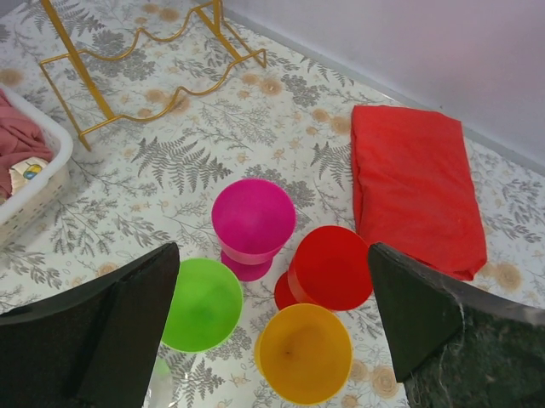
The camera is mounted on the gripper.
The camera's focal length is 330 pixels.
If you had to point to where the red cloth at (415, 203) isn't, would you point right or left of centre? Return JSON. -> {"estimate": "left"}
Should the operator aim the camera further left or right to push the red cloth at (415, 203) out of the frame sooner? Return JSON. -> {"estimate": "left"}
